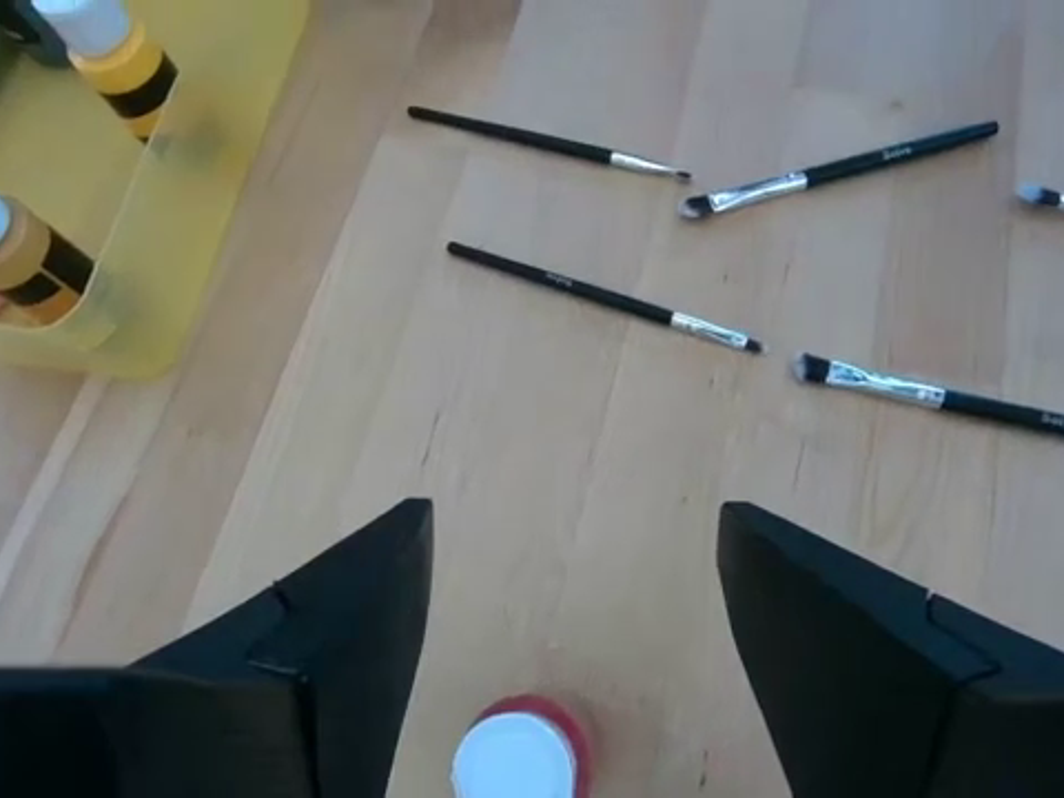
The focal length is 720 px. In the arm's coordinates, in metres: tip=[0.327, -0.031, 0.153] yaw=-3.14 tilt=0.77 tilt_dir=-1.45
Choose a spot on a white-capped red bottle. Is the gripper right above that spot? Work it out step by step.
White-capped red bottle: pixel (519, 752)
Where the gripper would land: (588, 640)
Gap right in the image ≈ -0.015 m
Gap up in the image ≈ -0.033 m
Image right, in the arm's axes = (cos(yaw), sin(yaw)) = (cos(-3.14), sin(-3.14)) = (-1.000, -0.002)
Image up, in the arm's axes = (-sin(yaw), cos(yaw)) = (0.002, -1.000)
Move = gap right × image right + gap up × image up = -0.015 × (-1.000, -0.002) + (-0.033) × (0.002, -1.000) = (0.015, 0.033) m
Target = tip + move = (0.327, -0.031) + (0.015, 0.033) = (0.342, 0.002) m
Length of the move = √(0.015² + 0.033²) = 0.036 m
Lined up (within 0.02 m)? 0.036 ≥ 0.02, so no
